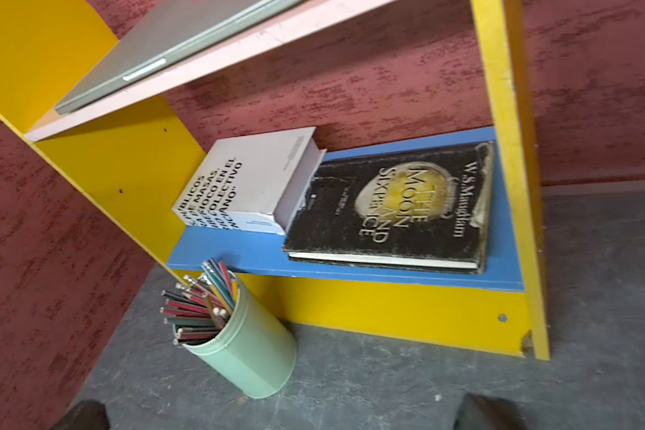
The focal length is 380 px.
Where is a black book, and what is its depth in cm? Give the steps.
Position in the image: (396, 209)
Edges: (305, 195), (489, 207)
Apparent size = √((489 - 305)² + (207 - 195)²) = 184 px
True size ≈ 21.8 cm
Depth = focal length · true size / apparent size = 380 · 21.8 / 184 = 45.0 cm
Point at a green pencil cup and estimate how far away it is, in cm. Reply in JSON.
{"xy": [251, 351], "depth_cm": 47.9}
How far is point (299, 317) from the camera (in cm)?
58.9
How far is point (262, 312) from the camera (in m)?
0.512
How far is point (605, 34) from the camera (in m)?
0.387
